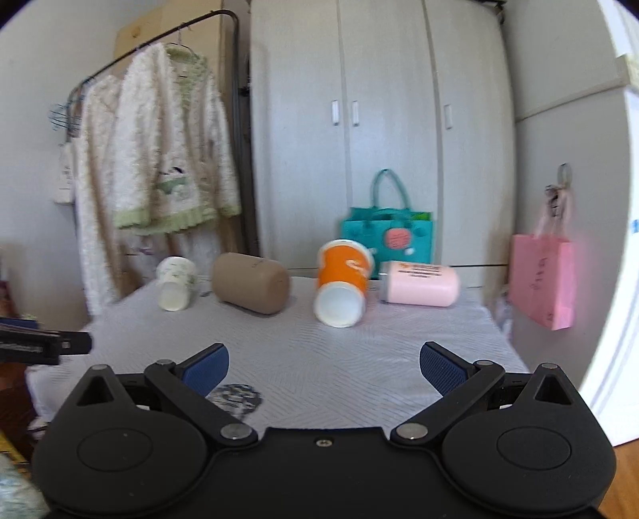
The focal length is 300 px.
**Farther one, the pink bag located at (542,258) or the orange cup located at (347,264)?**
the pink bag

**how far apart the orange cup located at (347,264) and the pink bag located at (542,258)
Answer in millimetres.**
~730 mm

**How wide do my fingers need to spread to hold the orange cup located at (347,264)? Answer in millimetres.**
~62 mm

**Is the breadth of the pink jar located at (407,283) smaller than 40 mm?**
no

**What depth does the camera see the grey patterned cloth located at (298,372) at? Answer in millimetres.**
~281 mm

